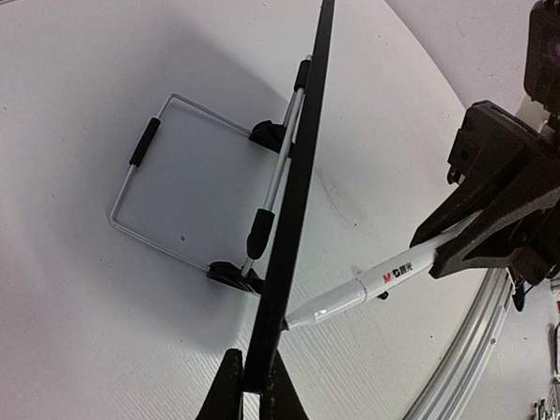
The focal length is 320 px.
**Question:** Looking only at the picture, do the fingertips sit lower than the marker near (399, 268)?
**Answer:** Yes.

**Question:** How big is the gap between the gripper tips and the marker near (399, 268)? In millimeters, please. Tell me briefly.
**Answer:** Distance from the claw tips to the marker near (399, 268) is estimated at 61 mm.

